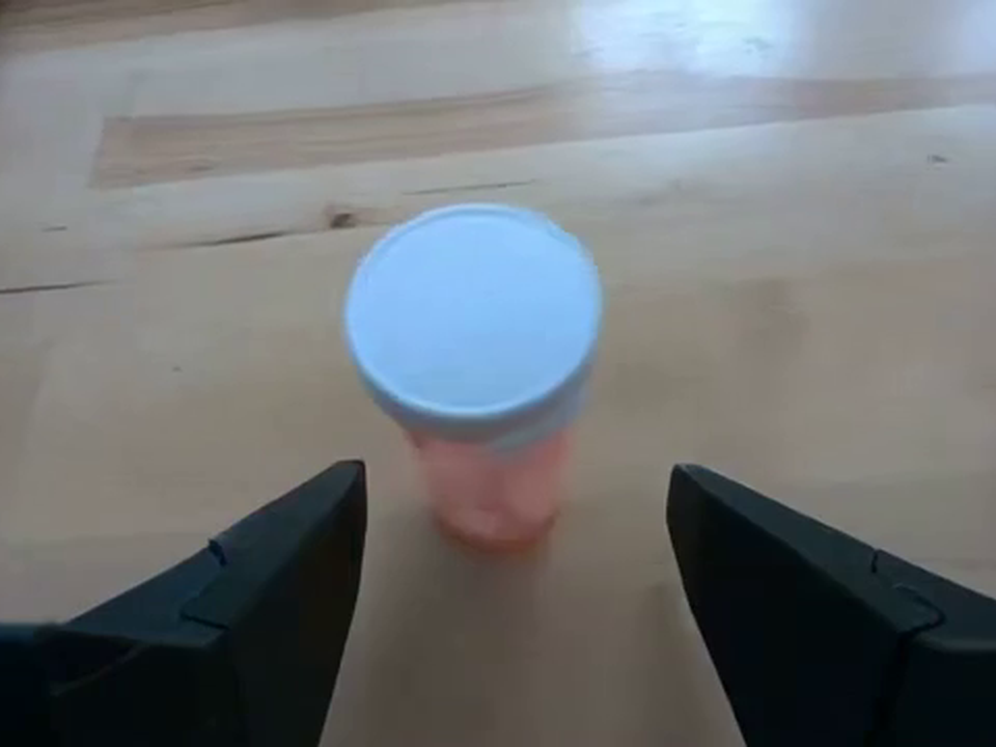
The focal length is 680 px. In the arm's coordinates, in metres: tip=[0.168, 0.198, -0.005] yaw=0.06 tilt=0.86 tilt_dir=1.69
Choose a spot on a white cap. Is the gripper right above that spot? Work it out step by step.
White cap: at (476, 297)
Going straight down, the gripper lands at: (531, 496)
Gap right in the image: about -0.006 m
Gap up in the image: about 0.006 m
Image right, in the arm's axes = (cos(yaw), sin(yaw)) = (cos(0.06), sin(0.06)) = (0.998, 0.060)
Image up, in the arm's axes = (-sin(yaw), cos(yaw)) = (-0.060, 0.998)
Move = gap right * image right + gap up * image up = -0.006 * (0.998, 0.060) + 0.006 * (-0.060, 0.998) = (-0.006, 0.006) m
Goal = tip + move = (0.168, 0.198) + (-0.006, 0.006) = (0.162, 0.204) m
Distance to move = sqrt((-0.006)^2 + 0.006^2) = 0.008 m
Lined up (within 0.02 m)? 0.008 < 0.02, so yes
